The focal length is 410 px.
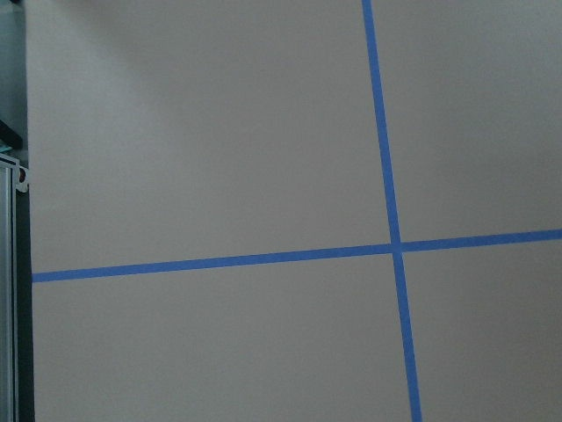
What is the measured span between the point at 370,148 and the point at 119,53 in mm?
294

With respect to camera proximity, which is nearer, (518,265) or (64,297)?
(518,265)

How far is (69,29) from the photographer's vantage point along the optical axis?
45.8 cm

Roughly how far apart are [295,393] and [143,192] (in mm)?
258

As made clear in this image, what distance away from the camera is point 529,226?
0.40 meters

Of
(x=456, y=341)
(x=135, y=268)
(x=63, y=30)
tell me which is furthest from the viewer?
(x=63, y=30)

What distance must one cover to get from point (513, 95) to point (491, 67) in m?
0.04

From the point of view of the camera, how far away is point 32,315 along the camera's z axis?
42.8cm

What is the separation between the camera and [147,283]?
0.42m

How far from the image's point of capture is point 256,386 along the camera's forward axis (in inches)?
16.08

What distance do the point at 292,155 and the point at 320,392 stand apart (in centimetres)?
24.1

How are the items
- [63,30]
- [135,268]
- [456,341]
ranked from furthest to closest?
[63,30]
[135,268]
[456,341]

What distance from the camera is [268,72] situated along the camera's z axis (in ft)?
1.43

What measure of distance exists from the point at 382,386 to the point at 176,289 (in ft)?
0.75

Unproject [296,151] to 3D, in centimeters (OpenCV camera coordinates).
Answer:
(1.6, -6.4, 42.6)

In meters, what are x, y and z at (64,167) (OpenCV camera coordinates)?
(-0.234, -0.049, 0.441)

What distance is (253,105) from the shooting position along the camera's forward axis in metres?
0.43

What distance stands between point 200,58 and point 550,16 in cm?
37.0

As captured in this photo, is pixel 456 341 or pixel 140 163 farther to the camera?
pixel 140 163

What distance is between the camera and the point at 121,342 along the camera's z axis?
16.56 inches

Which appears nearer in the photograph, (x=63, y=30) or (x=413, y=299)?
(x=413, y=299)

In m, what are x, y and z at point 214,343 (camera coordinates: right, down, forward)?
(-0.067, 0.133, 0.415)

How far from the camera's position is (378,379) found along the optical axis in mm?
401
